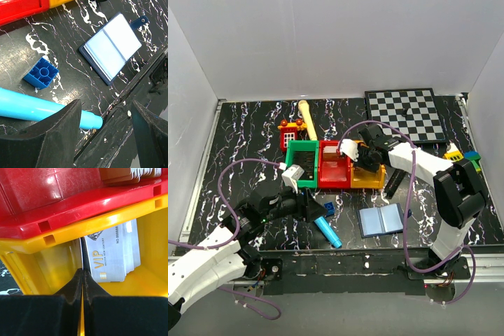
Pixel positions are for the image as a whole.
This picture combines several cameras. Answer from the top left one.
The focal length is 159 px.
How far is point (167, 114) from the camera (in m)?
0.48
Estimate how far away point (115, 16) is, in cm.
36.9
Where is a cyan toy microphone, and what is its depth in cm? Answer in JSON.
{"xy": [21, 105], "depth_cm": 20.8}
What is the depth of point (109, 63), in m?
0.35
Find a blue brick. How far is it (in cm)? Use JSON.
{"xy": [41, 72], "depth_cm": 23.1}
